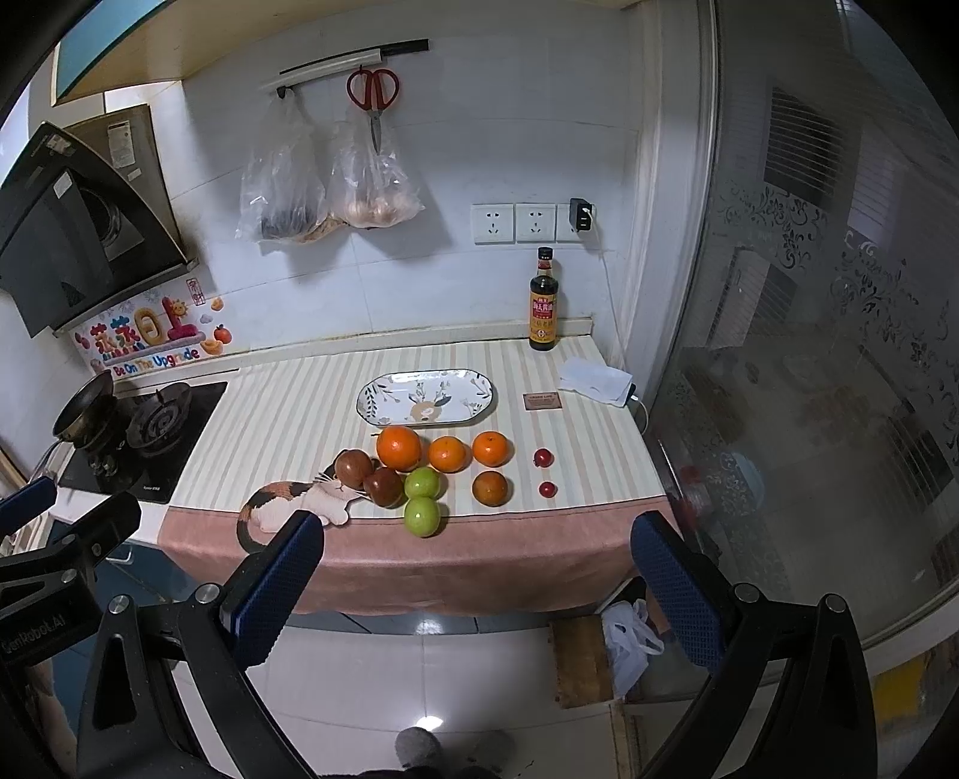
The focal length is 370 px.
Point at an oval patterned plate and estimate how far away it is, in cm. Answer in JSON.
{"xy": [454, 396], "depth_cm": 76.8}
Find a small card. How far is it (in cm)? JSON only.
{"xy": [537, 401], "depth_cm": 74.9}
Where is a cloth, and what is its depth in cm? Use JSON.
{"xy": [531, 561], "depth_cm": 52.0}
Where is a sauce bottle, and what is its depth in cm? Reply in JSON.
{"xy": [544, 287], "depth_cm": 76.3}
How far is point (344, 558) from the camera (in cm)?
52.2
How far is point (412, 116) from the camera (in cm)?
53.4
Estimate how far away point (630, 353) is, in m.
0.80
